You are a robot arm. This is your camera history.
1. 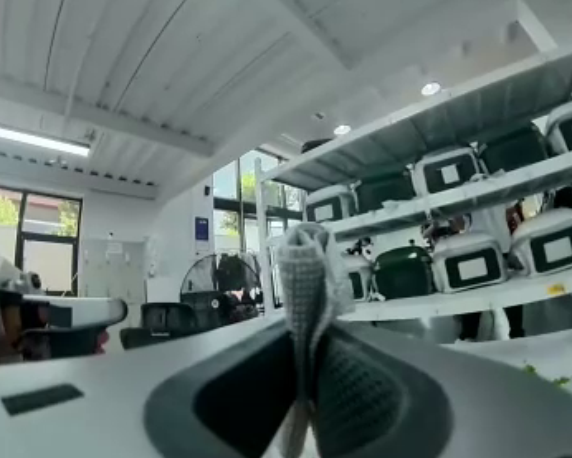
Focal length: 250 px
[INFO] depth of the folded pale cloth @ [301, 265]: 0.09 meters
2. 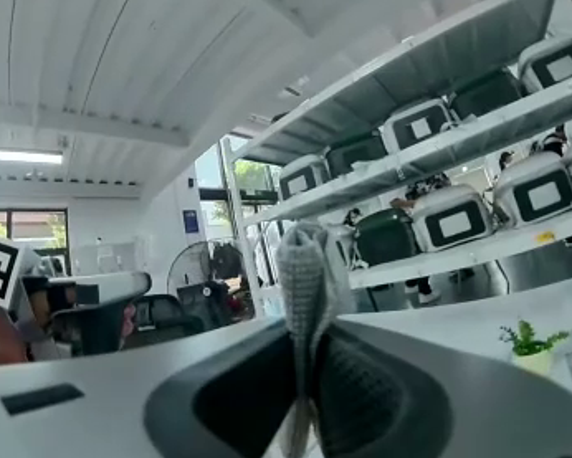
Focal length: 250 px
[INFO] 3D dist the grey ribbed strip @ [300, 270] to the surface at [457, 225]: 1.08 meters
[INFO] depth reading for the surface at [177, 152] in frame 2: 3.06 meters
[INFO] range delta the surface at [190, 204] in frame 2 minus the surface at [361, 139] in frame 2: 3.68 meters
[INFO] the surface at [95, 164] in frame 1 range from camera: 3.16 meters
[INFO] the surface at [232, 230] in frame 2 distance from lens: 5.46 meters
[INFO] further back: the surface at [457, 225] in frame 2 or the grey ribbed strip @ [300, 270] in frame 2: the surface at [457, 225] in frame 2
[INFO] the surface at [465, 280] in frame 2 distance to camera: 2.68 meters
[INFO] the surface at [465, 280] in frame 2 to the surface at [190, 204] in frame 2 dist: 4.74 meters
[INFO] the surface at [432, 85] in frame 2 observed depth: 1.08 meters
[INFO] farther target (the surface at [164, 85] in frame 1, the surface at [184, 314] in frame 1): the surface at [164, 85] in frame 1
